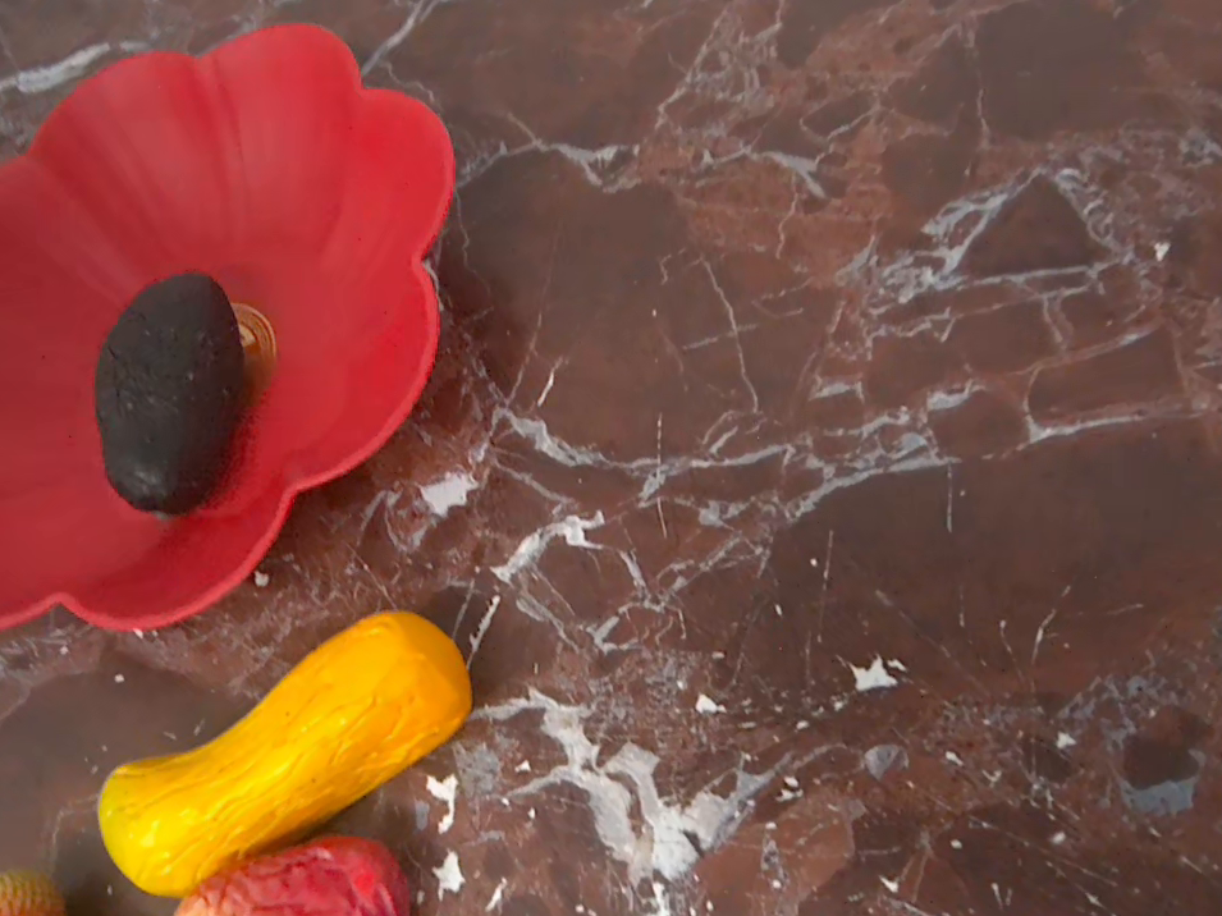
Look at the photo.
To tow the dark avocado toward the nearer side edge of the picture, do you pull it left?

yes

A card covers exactly one half of the image, left or right. Which half must it be if the dark avocado is hidden?

left

If the camera rolled a half turn around its lens axis, which side of the image would the scalloped red fruit bowl at x=271, y=150 be on, left or right?

right

Would shoving the gourd rightward bring it closer to the middle of the picture?

yes

Viewed in portrait after an anticlockwise quarter-turn, does the gourd lie toward the bottom or top?

bottom

Treating the picture as a map oriented with south at the top, which is further south: the dark avocado or the gourd?

the dark avocado

